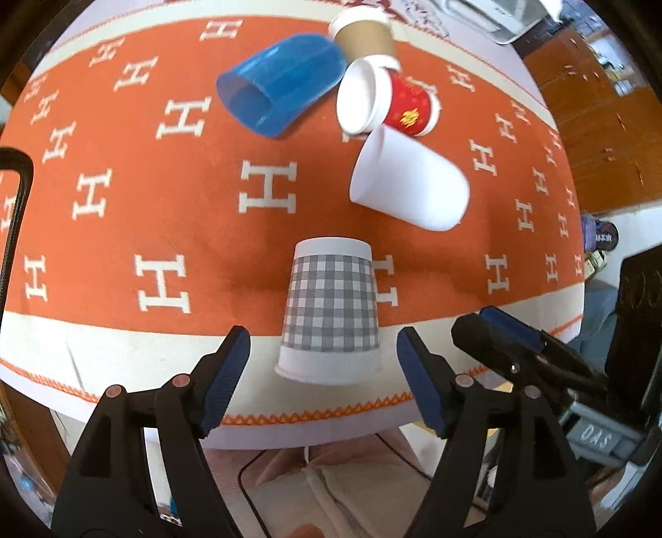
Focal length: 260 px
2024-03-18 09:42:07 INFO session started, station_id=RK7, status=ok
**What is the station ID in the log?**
The station ID is RK7.

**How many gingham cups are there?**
One

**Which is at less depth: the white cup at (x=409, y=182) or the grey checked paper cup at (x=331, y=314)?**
the grey checked paper cup

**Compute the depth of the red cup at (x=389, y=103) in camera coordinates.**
17.2 centimetres

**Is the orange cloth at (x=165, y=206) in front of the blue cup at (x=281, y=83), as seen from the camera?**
no

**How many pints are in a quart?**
Two pints

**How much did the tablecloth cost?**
Can't tell from the photo

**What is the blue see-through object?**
A plastic cup

